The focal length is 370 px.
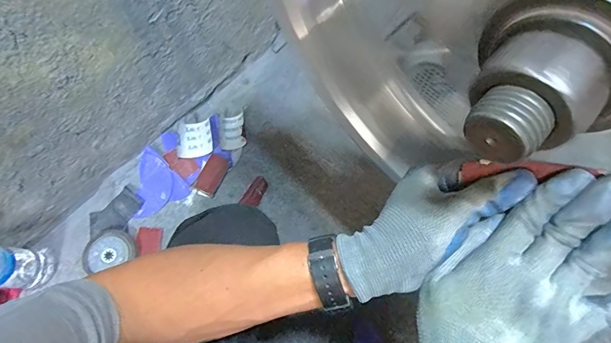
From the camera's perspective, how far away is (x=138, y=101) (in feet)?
2.460

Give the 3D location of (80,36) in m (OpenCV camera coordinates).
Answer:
(-0.342, -0.206, 0.560)

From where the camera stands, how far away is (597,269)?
0.251 m

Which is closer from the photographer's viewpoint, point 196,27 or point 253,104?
point 196,27

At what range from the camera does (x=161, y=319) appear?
31.0 cm

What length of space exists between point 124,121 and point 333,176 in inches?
18.53

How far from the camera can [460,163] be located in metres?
0.301

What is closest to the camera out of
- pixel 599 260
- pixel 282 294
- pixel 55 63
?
pixel 599 260

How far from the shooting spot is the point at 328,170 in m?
0.892

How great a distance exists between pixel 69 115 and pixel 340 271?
23.02 inches

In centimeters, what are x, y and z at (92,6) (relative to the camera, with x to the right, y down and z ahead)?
(-31.4, -24.4, 54.5)

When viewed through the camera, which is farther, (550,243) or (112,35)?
(112,35)

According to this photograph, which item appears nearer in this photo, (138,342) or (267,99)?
(138,342)

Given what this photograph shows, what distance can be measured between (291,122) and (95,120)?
0.426m

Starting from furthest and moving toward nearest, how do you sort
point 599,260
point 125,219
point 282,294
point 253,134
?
point 253,134
point 125,219
point 282,294
point 599,260

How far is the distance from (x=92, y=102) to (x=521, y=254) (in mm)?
689

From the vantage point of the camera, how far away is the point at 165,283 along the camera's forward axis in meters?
0.316

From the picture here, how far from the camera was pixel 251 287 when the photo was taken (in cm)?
31.0

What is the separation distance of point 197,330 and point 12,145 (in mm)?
501

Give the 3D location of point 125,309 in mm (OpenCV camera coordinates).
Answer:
(-152, 117, 312)

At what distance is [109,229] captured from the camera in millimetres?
808

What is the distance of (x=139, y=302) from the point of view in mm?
313

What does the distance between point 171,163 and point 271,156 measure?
239 millimetres
